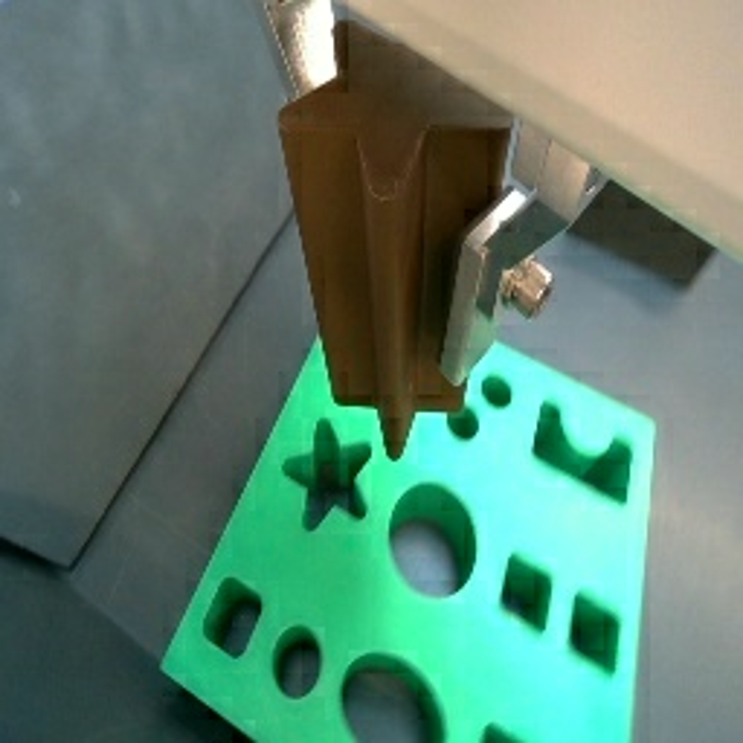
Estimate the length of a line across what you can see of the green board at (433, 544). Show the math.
True size ≈ 25.5 cm
Edges: (222, 544), (645, 544)
Size in pixels = 645 − 222 = 423 px
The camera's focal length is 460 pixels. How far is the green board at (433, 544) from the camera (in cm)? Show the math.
Depth = focal length × true size ÷ size in pixels = 460 × 25.5 ÷ 423 = 27.7 cm
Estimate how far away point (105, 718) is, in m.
0.200
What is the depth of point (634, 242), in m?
0.426
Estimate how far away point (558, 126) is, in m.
0.066
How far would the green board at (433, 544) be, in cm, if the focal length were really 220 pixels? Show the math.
Depth = focal length × true size ÷ size in pixels = 220 × 25.5 ÷ 423 = 13.3 cm
